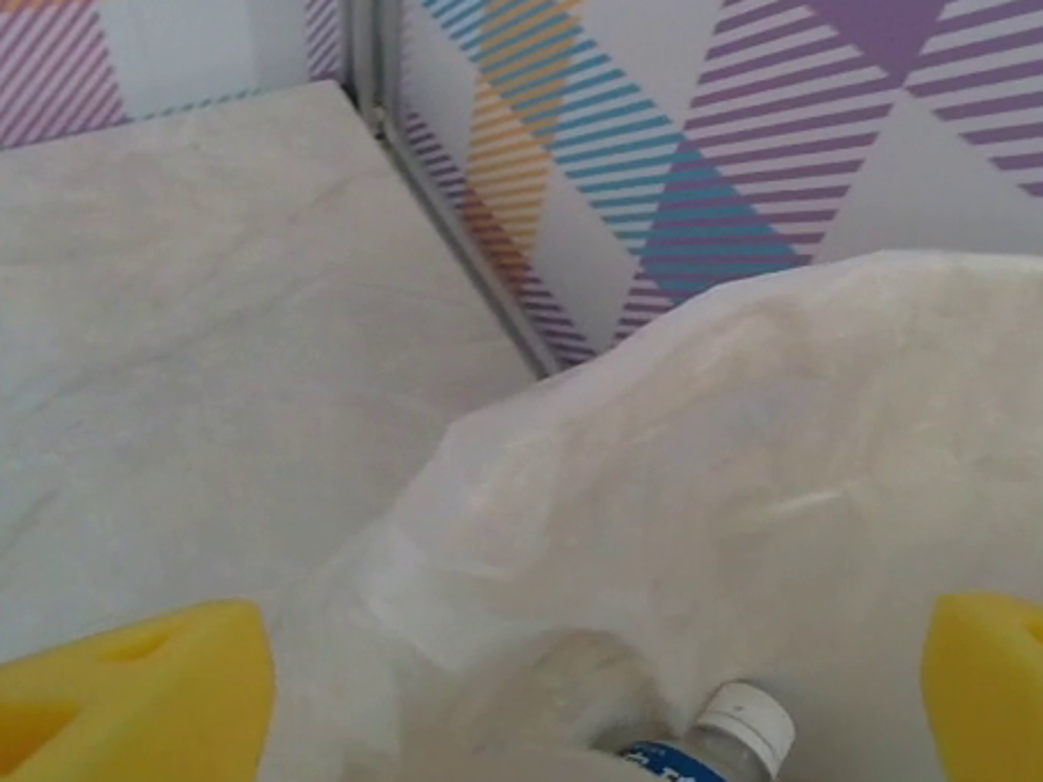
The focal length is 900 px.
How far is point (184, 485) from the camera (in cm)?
42.6
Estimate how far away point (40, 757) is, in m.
0.061
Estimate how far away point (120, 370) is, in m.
0.460
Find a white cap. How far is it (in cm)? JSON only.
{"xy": [741, 712], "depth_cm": 27.4}
